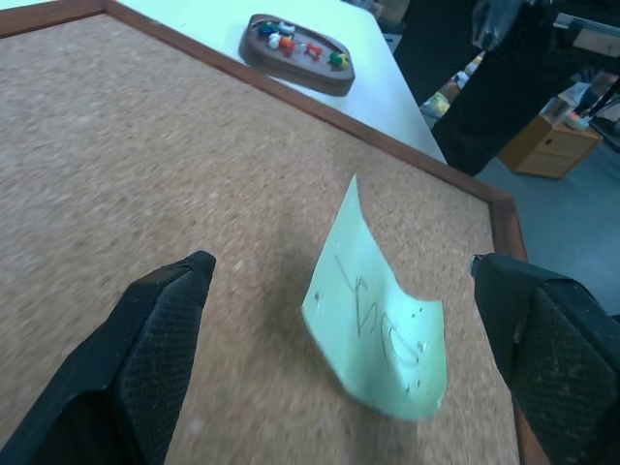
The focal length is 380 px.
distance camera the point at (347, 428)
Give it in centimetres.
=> The point at (347, 428) sits about 10.7 centimetres away.
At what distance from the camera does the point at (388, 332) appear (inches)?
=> That's 5.3 inches.
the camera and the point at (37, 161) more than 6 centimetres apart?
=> Yep
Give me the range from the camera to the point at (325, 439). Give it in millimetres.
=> The point at (325, 439) sits about 103 millimetres away.
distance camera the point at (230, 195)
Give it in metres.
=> Roughly 0.155 metres.
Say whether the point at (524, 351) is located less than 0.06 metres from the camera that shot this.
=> Nope
